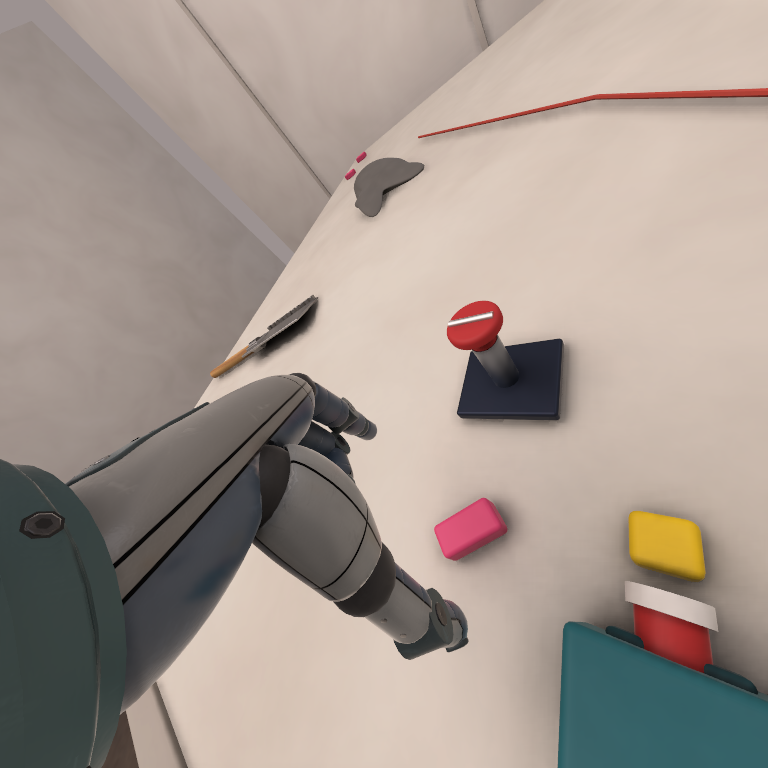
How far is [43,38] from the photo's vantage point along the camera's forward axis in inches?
78.64

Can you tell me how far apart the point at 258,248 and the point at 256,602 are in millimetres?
3402

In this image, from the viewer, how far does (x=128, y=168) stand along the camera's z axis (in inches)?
90.46

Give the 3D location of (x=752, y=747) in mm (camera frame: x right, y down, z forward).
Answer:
(128, 126, 101)

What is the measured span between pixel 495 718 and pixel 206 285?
3.207 m

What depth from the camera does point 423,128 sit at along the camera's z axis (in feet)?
3.341

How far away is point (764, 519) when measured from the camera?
155mm

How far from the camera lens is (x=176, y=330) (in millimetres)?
2473

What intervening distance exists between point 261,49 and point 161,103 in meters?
0.856

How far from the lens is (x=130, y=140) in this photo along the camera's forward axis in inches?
91.23

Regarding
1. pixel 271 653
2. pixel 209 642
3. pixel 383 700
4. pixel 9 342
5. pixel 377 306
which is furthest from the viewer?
pixel 9 342

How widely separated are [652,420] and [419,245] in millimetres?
481

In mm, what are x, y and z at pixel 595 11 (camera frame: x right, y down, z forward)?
(470, -828, 648)

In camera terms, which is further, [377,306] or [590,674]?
[377,306]

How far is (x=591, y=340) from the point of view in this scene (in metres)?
0.263

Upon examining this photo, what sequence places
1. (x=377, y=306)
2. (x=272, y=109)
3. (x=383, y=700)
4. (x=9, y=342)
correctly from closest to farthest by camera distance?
(x=383, y=700) < (x=377, y=306) < (x=272, y=109) < (x=9, y=342)

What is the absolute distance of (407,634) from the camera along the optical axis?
0.096 m

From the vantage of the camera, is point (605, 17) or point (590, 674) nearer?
point (590, 674)

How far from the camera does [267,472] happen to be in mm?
75

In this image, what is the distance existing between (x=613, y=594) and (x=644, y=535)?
4.2 cm

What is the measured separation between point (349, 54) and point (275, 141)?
66.5cm

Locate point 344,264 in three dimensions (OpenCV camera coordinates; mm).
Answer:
(-104, -316, 771)

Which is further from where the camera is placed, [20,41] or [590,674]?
[20,41]
